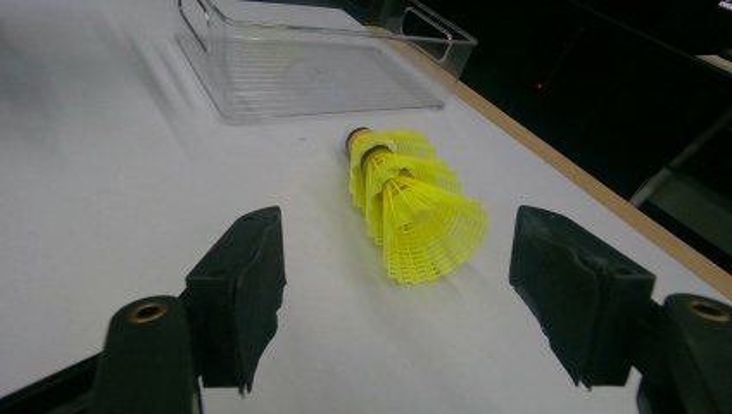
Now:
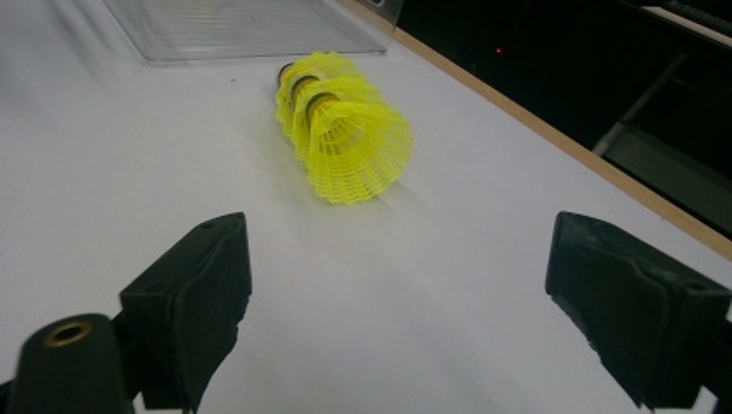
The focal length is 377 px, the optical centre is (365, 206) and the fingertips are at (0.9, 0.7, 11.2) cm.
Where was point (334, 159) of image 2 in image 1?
[402, 234]
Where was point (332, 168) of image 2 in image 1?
[401, 244]
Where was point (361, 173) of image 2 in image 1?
[429, 250]
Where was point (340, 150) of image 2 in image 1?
[409, 225]
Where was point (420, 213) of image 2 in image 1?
[486, 295]
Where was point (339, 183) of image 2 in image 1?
[407, 261]
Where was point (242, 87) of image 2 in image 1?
[310, 146]
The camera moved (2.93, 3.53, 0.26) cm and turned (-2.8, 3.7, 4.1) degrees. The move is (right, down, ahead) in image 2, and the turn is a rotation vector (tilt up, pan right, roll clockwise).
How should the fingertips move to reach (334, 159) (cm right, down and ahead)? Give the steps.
Match in image 1: (402, 234)
Lens distortion: small
Without the rotation = (402, 234) rotated by (2.8, -3.7, -4.1) degrees = (379, 214)
Disparity in y = 214 - 159 = 55 px
Pixels from centre = 214 - 206 = 8 px
Depth = (focal length * move down - pixels from centre * move ahead) / disparity = (377 * 3.53 - 8 * 0.26) / 55 = (1330.81 - 2.08) / 55 = 1328.73 / 55 = 24.2 cm
Right of the camera = (x - centre x) * depth / focal length = (334 - 365) * 24.2 / 377 = -2.0 cm
Down from the camera = (y - centre y) * depth / focal length = (159 - 206) * 24.2 / 377 = -3.0 cm
Offset = (right, down, depth) - fingertips = (-2.0, -3.0, 24.2) - (0.9, 0.7, 11.2) = (-2.9, -3.7, 13.0) cm
Between the fingers? no
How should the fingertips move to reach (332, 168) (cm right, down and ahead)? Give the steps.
Match in image 1: (401, 244)
Lens distortion: small
Without the rotation = (401, 244) rotated by (2.8, -3.7, -4.1) degrees = (378, 224)
Disparity in y = 224 - 168 = 56 px
Pixels from centre = 224 - 206 = 18 px
Depth = (focal length * move down - pixels from centre * move ahead) / disparity = (377 * 3.53 - 18 * 0.26) / 56 = (1330.81 - 4.68) / 56 = 1326.13 / 56 = 23.7 cm
Right of the camera = (x - centre x) * depth / focal length = (332 - 365) * 23.7 / 377 = -2.1 cm
Down from the camera = (y - centre y) * depth / focal length = (168 - 206) * 23.7 / 377 = -2.4 cm
Offset = (right, down, depth) - fingertips = (-2.1, -2.4, 23.7) - (0.9, 0.7, 11.2) = (-3.0, -3.1, 12.5) cm
Between the fingers? no
